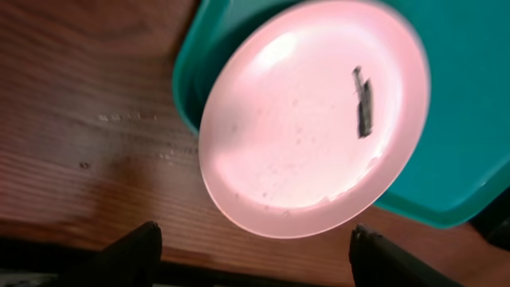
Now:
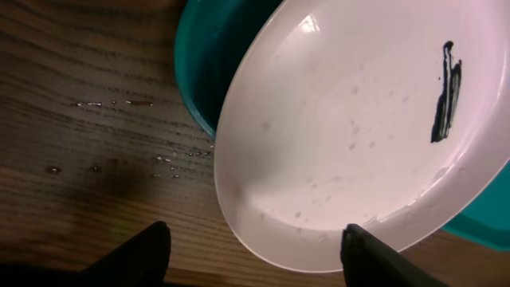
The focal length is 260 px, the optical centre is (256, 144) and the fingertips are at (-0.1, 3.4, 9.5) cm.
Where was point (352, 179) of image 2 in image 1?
[302, 166]
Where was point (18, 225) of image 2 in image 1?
[56, 209]
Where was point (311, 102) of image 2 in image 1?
[264, 111]
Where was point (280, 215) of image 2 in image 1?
[251, 195]
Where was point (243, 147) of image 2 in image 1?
[219, 143]
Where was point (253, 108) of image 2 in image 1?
[223, 116]
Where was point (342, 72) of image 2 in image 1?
[282, 91]
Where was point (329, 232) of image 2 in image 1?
[290, 209]
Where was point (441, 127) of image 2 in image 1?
[364, 127]
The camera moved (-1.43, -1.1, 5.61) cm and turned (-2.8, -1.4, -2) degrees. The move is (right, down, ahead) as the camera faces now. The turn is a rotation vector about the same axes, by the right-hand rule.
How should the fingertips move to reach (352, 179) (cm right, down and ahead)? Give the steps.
Match in image 1: (302, 166)
Lens distortion: small
With the camera's turn undone = (302, 166) rotated by (2.8, 1.4, 2) degrees = (308, 155)
Shift in x = 308 - 352 = -44 px
Pixels from centre = 308 - 256 = 52 px
Depth = (focal length * move right - pixels from centre * move ahead) / shift = (260 * (-1.43) - 52 * 5.61) / (-44) = (-371.8 - 291.72) / (-44) = -663.52 / (-44) = 15.1 cm
Right of the camera = (x - centre x) * depth / focal length = (352 - 256) * 15.1 / 260 = 5.6 cm
Down from the camera = (y - centre y) * depth / focal length = (179 - 144) * 15.1 / 260 = 2.0 cm
Offset = (right, down, depth) - fingertips = (5.6, 2.0, 15.1) - (-0.1, 3.4, 9.5) = (5.7, -1.4, 5.6) cm
Between the fingers? no
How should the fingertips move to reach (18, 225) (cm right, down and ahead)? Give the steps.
Match in image 1: (56, 209)
Lens distortion: small
With the camera's turn undone = (56, 209) rotated by (2.8, 1.4, 2) degrees = (66, 188)
Shift in x = 66 - 18 = 48 px
Pixels from centre = 66 - 256 = -190 px
Depth = (focal length * move right - pixels from centre * move ahead) / shift = (260 * (-1.43) - (-190) * 5.61) / 48 = (-371.8 - (-1065.9)) / 48 = 694.1 / 48 = 14.5 cm
Right of the camera ≈ -13.4 cm
Down from the camera ≈ 4.6 cm
Offset = (right, down, depth) - fingertips = (-13.4, 4.6, 14.5) - (-0.1, 3.4, 9.5) = (-13.3, 1.2, 5.0) cm
Between the fingers? no
